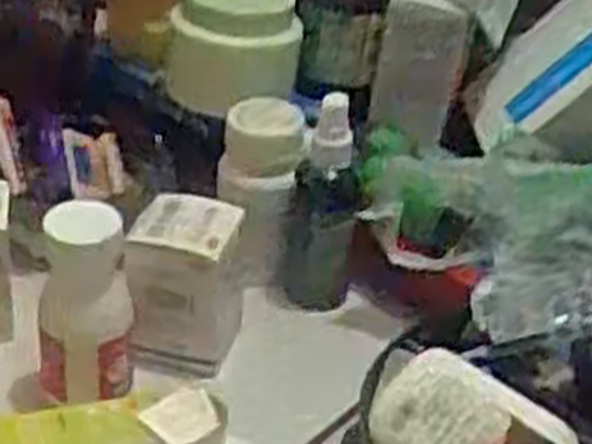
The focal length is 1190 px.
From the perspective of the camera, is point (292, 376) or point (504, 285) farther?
point (292, 376)

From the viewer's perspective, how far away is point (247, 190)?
2.287 feet

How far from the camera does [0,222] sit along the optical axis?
24.79 inches

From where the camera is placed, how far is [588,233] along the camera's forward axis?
671mm

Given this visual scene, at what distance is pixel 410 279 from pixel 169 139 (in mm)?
193

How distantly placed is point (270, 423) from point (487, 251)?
179mm

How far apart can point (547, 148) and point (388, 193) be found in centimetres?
11.7

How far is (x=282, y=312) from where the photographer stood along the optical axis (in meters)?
0.71

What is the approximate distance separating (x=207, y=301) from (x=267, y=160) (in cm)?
10.6

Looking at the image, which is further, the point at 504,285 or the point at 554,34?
the point at 554,34

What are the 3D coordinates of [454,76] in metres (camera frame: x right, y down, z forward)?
(0.100, -0.093, 0.780)

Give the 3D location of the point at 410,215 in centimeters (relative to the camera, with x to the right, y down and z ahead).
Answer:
(6.2, -0.4, 66.1)

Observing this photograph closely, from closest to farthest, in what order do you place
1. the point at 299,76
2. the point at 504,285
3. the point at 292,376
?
the point at 504,285 < the point at 292,376 < the point at 299,76

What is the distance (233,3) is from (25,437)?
31.8cm

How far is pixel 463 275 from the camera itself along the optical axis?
66.1cm

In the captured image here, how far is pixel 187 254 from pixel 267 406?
16.0 cm

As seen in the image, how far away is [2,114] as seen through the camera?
0.74m

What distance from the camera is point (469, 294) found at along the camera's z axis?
658mm

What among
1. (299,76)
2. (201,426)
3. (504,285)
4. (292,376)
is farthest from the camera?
(299,76)

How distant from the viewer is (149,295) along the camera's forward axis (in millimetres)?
617

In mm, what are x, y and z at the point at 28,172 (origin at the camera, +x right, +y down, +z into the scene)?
(-176, -33, 775)

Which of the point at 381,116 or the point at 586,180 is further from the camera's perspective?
the point at 381,116

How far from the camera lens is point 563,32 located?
74.9cm
